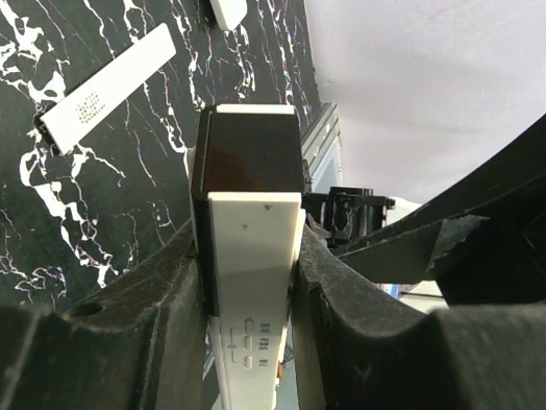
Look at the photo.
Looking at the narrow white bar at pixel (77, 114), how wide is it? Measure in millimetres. 28 millimetres
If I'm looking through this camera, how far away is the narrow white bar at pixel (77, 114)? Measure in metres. 0.301 metres
